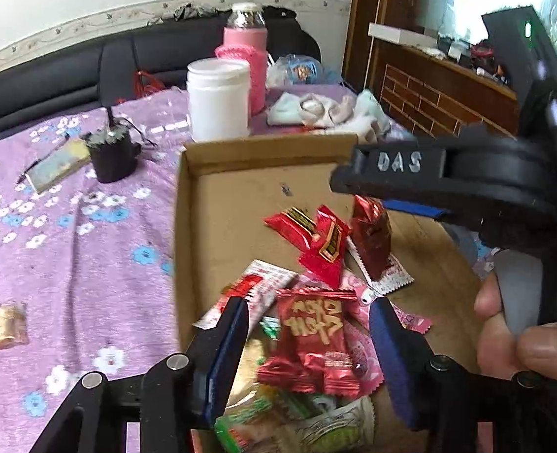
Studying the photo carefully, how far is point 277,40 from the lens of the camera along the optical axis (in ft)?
4.18

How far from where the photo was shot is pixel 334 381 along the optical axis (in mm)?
139

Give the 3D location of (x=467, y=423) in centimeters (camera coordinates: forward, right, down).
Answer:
(4.7, 4.1, 4.5)

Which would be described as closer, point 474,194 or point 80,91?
point 474,194

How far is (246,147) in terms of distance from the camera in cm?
31.8

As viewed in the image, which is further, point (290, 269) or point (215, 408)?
point (290, 269)

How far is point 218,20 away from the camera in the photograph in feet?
3.87

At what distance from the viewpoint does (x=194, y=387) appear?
0.237 feet

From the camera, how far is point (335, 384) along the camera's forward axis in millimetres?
138

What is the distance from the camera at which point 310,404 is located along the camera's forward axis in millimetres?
144

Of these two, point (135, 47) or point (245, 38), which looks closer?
point (245, 38)

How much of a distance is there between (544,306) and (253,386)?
0.14 meters

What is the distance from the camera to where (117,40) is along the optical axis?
104.8cm

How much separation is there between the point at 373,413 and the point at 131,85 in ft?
4.56

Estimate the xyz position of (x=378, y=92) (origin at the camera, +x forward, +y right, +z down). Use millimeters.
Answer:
(1233, 449, -616)

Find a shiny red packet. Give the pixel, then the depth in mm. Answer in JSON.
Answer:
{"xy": [313, 338], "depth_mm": 155}

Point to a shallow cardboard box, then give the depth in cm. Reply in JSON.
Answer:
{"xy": [214, 200], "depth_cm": 29.7}

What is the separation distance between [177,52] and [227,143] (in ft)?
3.84

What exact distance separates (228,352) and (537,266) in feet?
0.38
